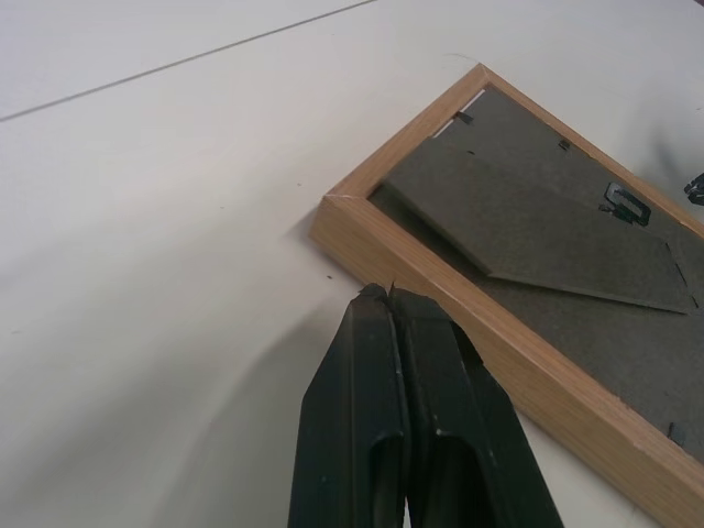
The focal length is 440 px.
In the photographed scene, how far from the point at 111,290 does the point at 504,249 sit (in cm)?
11.1

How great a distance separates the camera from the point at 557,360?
0.122 m

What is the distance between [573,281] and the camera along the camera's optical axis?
138 millimetres

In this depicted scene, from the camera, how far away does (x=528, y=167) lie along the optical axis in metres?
0.173

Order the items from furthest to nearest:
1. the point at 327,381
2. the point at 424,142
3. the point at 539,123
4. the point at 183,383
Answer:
the point at 539,123, the point at 424,142, the point at 183,383, the point at 327,381

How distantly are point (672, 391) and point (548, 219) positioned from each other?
6.6cm

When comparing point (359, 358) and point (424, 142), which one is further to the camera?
point (424, 142)

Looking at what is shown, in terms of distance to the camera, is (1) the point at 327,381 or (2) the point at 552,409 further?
(2) the point at 552,409

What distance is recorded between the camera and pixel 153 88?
0.151m

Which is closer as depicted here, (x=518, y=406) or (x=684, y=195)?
(x=518, y=406)

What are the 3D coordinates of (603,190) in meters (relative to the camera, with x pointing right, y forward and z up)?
(0.114, 0.193, 0.034)

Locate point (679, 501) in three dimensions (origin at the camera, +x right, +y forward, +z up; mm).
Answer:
(92, 120, -66)

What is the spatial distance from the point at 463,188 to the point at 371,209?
0.108 ft

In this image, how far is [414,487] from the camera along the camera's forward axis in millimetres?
61

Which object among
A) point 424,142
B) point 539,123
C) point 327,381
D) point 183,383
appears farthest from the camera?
point 539,123

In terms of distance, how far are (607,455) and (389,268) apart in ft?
0.269

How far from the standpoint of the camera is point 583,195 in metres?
0.184

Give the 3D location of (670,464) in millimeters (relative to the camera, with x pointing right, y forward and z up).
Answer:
(88, 118, -55)

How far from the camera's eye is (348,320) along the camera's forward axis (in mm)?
78

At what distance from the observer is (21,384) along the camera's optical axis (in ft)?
0.313

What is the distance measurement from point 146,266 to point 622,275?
0.509ft

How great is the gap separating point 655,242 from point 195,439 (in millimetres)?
182

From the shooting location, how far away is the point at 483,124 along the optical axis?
18.0 centimetres
